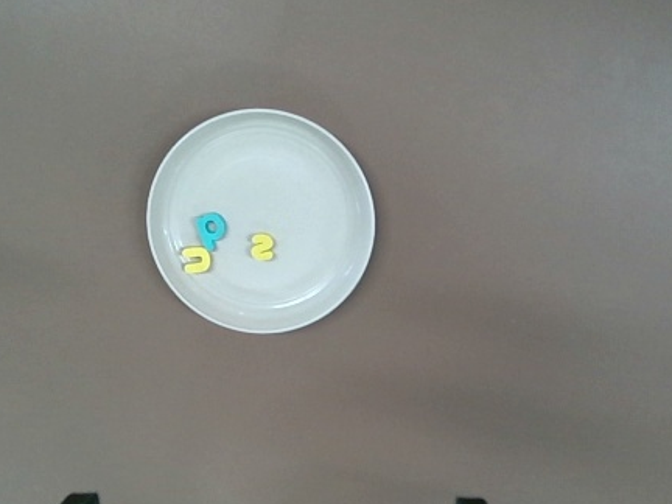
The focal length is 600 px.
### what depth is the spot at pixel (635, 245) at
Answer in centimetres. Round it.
57 cm

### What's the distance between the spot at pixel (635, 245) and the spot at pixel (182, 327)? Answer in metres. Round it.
0.43 m

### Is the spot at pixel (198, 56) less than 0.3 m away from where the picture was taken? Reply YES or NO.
NO

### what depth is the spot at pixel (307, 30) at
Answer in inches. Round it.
20 in

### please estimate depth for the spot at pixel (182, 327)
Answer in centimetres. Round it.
58 cm

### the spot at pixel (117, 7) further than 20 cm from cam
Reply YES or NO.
YES

